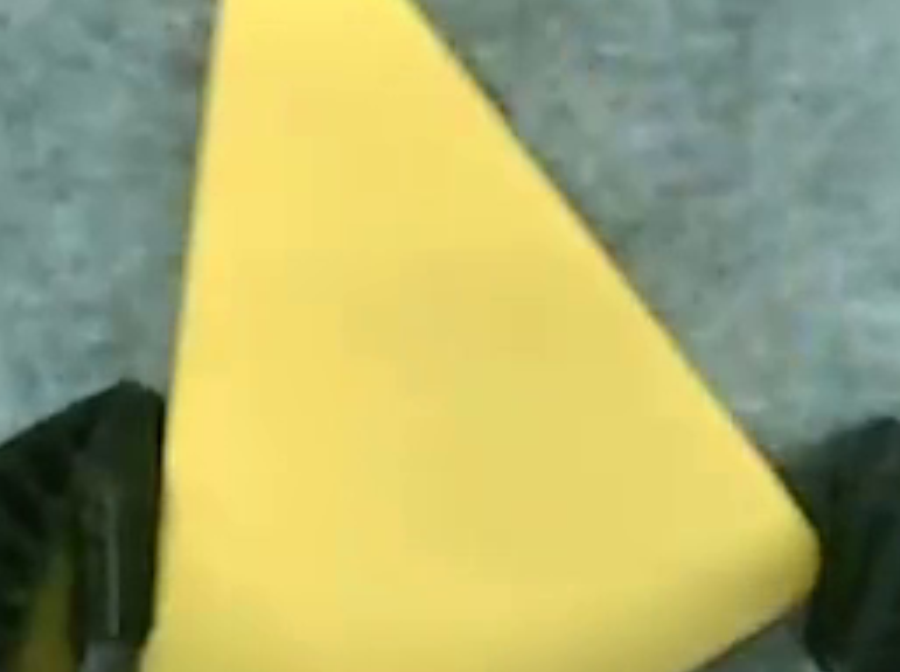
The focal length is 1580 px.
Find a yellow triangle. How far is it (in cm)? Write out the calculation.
Position in the image: (467, 519)
Opposite edges: (172, 390), (760, 460)
Span in pixels = √((760 − 172)² + (460 − 390)²) = 592 px
Physical span ≈ 4.0 cm
Depth = focal length × physical span ÷ span in pixels = 1580 × 4.0 ÷ 592 = 10.7 cm
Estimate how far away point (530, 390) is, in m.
0.106
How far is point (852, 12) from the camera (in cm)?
10.4
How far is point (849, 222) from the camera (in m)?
0.109
